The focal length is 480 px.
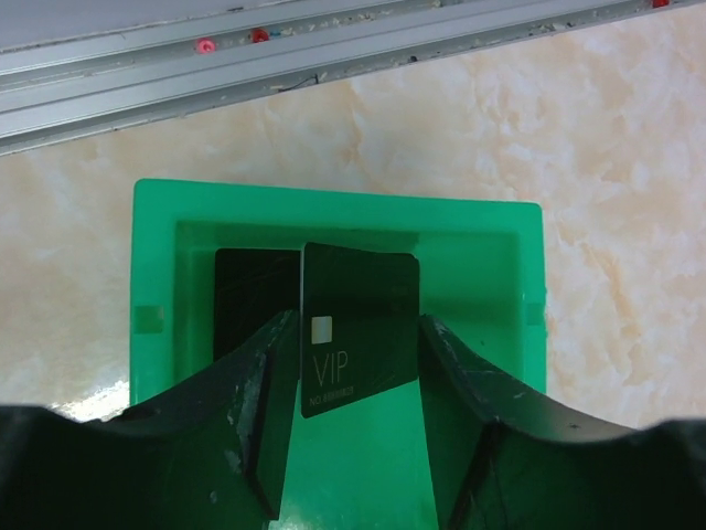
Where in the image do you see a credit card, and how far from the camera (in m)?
(360, 332), 0.150 m

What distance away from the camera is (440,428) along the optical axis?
0.339 ft

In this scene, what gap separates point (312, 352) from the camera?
133 millimetres

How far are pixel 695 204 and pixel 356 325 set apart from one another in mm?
244

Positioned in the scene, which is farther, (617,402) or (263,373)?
(617,402)

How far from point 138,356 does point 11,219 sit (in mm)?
106

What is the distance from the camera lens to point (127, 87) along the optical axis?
20.7 cm

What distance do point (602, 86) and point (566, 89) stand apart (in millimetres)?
25

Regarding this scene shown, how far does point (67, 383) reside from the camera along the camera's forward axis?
0.585 feet

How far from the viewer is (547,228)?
9.65 inches

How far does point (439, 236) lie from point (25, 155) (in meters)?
0.16

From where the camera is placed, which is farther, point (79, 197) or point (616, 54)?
point (616, 54)

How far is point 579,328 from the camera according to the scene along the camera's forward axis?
0.25 metres

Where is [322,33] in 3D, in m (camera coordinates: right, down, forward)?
(-0.016, -0.119, 0.244)

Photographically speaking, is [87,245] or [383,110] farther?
[383,110]

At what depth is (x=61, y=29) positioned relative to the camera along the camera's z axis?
0.21 m

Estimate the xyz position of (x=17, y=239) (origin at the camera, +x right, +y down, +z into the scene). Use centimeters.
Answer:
(-12.5, -1.0, 17.6)

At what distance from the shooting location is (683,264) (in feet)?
0.89
